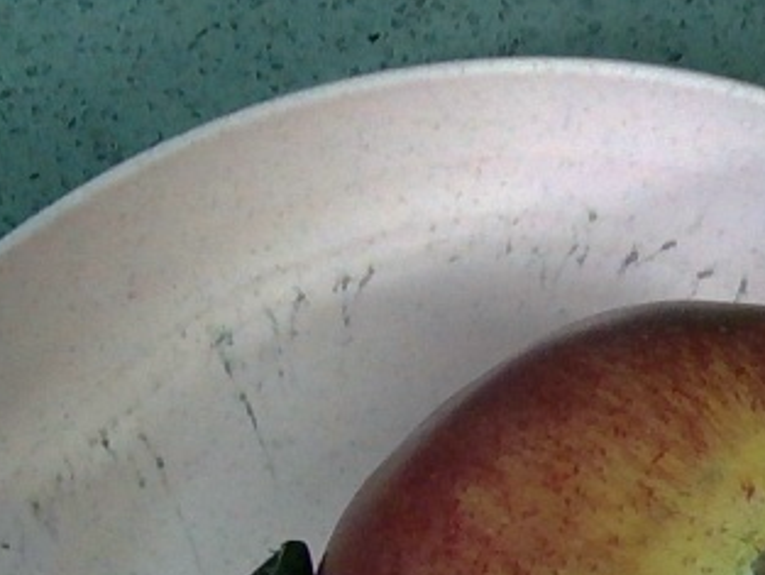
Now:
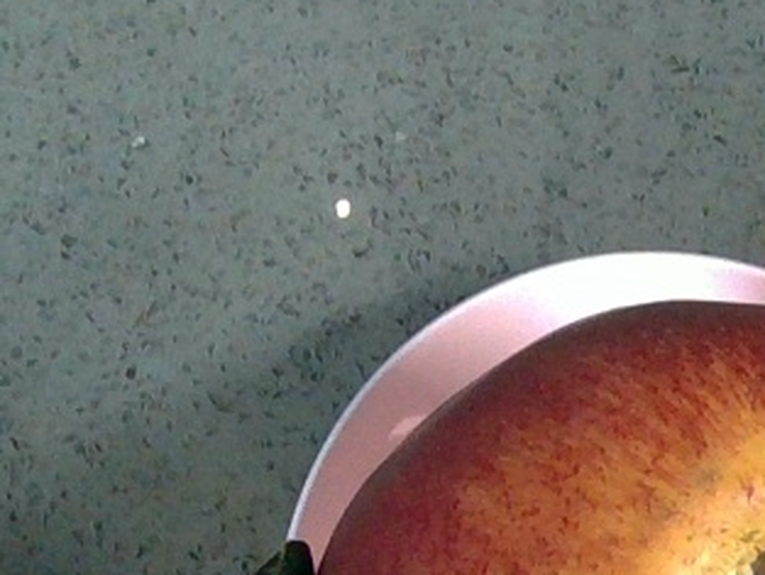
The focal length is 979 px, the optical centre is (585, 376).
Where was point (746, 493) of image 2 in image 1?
moved
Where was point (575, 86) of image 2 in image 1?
out of view
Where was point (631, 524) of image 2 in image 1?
moved
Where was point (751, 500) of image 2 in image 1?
moved
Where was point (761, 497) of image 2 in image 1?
moved
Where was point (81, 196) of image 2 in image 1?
out of view
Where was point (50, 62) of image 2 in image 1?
out of view
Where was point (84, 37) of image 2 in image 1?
out of view
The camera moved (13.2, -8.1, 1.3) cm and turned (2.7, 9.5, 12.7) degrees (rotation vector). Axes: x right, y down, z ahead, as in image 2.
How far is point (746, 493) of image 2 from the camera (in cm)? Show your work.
Same point in image 1: it moved, so can't triangulate
Depth by eye ≈ 7.9 cm
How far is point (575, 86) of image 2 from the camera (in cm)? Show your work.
Same point in image 1: out of view, so can't triangulate
Depth by eye ≈ 23.4 cm
